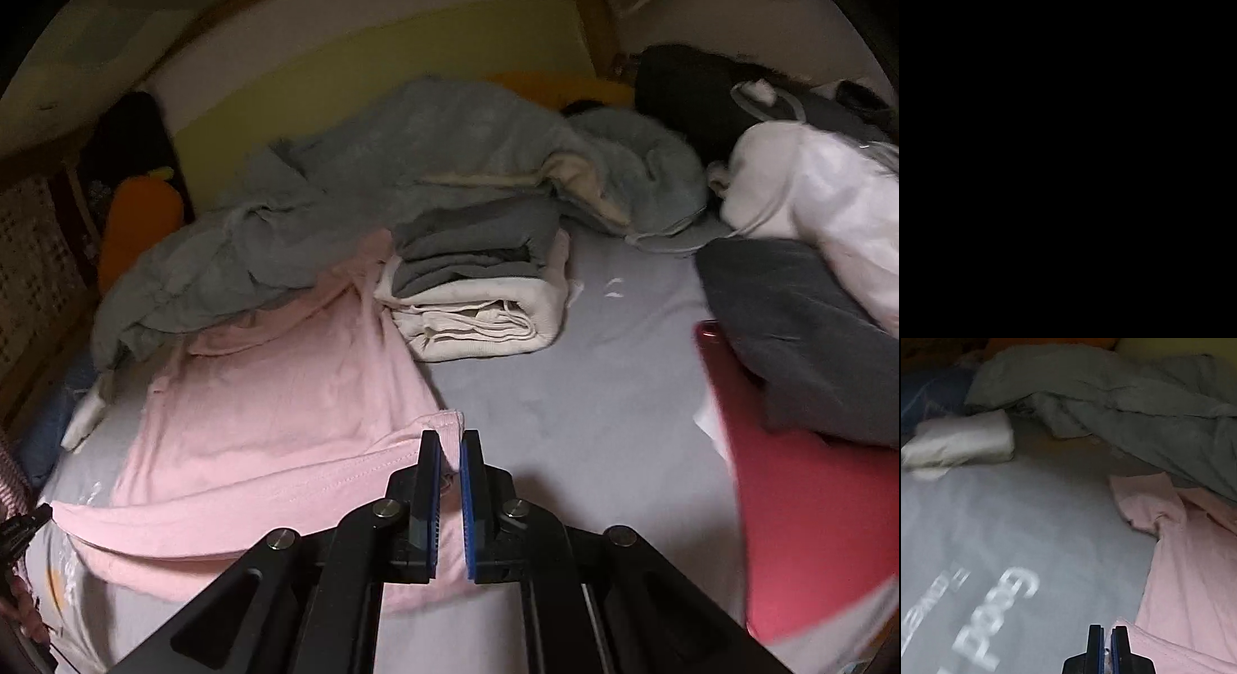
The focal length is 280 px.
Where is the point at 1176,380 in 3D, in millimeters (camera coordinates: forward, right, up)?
(734, 304, 395)

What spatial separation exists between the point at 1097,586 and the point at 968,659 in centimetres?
13.3

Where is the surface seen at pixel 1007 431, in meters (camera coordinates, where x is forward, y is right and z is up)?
(0.415, -0.096, 0.118)

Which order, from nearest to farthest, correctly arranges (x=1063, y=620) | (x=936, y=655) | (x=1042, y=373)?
(x=936, y=655)
(x=1063, y=620)
(x=1042, y=373)

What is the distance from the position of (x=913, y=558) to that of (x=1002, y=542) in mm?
94

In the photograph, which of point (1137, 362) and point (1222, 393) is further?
point (1137, 362)

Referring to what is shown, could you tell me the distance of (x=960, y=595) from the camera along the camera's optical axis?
0.211m

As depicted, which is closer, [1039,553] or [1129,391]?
[1039,553]

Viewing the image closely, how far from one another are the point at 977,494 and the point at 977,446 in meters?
0.094

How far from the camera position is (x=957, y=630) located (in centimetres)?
18.3

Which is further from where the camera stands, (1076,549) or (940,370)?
(940,370)

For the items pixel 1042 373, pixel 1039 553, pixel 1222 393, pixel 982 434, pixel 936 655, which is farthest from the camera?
pixel 1222 393

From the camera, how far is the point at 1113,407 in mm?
621

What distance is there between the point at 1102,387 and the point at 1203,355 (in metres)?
0.489

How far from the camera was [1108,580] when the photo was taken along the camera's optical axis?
25.7 centimetres

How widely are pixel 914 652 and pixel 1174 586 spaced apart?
0.247 meters

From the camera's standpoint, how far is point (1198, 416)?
0.572 meters

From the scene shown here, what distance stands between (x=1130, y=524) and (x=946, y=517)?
8.87 inches

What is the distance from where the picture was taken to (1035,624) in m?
0.202

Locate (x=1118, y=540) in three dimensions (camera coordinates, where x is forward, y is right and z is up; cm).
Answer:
(31.4, 5.7, -3.9)

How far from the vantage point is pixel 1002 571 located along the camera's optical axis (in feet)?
0.800

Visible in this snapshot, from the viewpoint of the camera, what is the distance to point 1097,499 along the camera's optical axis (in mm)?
382

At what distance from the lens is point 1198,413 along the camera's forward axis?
0.572m
